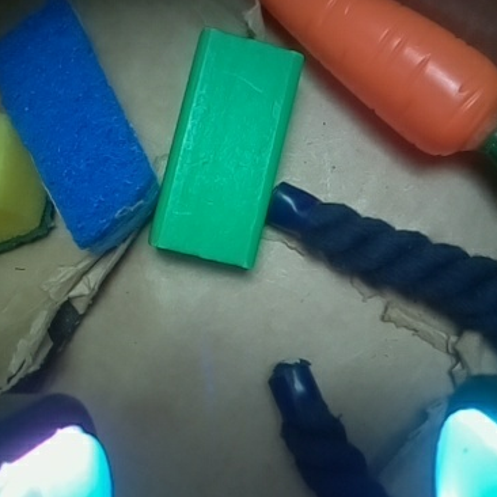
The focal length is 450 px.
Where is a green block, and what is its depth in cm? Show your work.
Position in the image: (227, 145)
Edges: (199, 258), (254, 39)
Span in pixels = sqrt((254 - 199)^2 + (258 - 39)^2) = 226 px
Real span ≈ 6.2 cm
Depth = focal length * real span / span in pixels = 450 * 6.2 / 226 = 12.3 cm
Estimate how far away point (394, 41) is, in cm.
11.4
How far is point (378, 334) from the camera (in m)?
0.135
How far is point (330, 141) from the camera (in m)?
0.139
